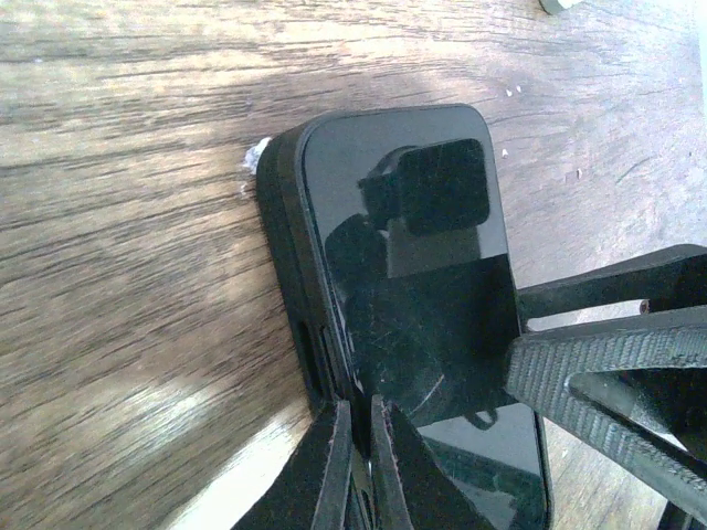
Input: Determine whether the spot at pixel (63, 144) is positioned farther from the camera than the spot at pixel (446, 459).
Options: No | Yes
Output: No
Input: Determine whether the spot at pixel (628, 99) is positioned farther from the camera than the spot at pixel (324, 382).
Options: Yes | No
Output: Yes
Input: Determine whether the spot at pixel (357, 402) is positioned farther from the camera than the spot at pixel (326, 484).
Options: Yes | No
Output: Yes
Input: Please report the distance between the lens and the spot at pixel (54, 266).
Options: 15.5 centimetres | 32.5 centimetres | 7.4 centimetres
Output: 7.4 centimetres
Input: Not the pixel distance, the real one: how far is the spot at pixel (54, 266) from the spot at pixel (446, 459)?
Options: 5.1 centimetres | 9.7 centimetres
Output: 9.7 centimetres
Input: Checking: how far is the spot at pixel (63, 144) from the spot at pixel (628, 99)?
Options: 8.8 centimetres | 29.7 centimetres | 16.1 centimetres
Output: 29.7 centimetres
